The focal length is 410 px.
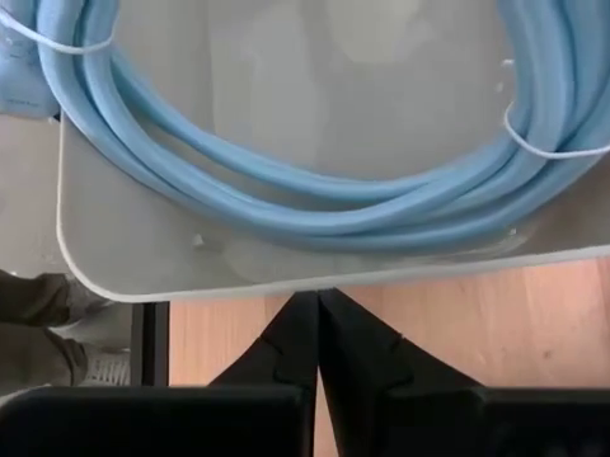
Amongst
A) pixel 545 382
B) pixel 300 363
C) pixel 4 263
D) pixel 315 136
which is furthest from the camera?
pixel 4 263

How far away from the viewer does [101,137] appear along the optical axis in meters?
0.11

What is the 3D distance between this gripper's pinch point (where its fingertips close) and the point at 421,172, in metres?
0.08

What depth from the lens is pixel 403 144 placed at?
167mm

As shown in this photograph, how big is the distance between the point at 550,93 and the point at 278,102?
116mm

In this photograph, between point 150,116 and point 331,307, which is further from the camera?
point 150,116

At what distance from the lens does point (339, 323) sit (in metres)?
0.08

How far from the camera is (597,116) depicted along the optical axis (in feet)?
0.30

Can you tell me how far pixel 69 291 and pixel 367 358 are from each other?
114.8cm

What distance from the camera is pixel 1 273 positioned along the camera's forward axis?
88.9 centimetres

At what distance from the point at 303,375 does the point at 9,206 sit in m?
1.53

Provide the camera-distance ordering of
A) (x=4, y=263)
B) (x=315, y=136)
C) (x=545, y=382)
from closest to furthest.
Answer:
(x=545, y=382) < (x=315, y=136) < (x=4, y=263)

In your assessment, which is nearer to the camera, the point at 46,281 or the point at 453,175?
the point at 453,175

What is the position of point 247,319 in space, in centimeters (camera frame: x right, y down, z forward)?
(-2.4, 3.7, 16.8)

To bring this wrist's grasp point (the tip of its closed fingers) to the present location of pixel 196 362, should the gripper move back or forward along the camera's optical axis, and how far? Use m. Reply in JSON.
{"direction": "forward", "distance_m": 0.061}

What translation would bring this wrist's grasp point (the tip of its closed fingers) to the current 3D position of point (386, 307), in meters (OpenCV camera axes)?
(0.028, 0.011, 0.046)

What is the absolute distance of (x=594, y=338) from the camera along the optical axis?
0.449 ft

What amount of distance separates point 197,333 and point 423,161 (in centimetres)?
11.6

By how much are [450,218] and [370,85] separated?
86mm

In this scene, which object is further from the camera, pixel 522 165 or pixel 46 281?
pixel 46 281

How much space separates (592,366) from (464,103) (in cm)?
10.0

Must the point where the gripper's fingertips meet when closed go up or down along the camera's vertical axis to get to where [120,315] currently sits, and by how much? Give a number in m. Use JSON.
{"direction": "down", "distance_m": 0.207}

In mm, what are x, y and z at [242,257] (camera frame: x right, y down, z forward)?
(-23, 11, 151)

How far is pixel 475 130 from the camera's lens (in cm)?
16.1

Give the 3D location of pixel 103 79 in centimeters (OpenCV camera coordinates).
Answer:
(-5.2, -3.8, 10.1)

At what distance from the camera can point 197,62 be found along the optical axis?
7.35 inches

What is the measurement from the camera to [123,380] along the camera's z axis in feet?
3.18
